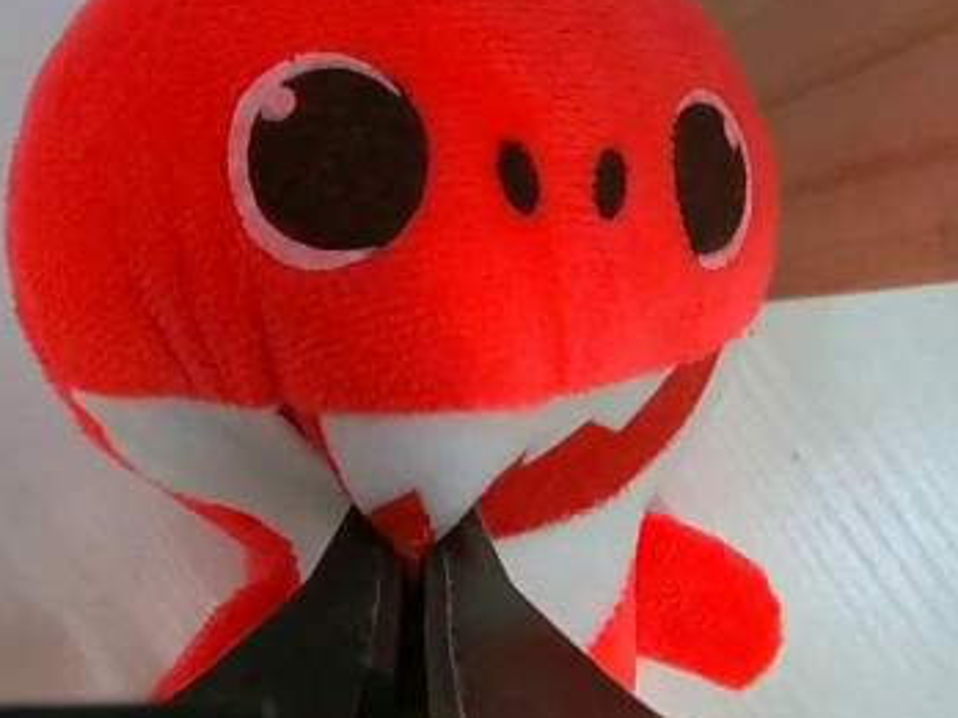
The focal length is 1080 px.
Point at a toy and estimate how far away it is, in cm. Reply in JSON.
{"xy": [397, 191], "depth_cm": 11.5}
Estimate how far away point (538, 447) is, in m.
0.136
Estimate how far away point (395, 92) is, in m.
0.117
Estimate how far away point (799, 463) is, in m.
0.234
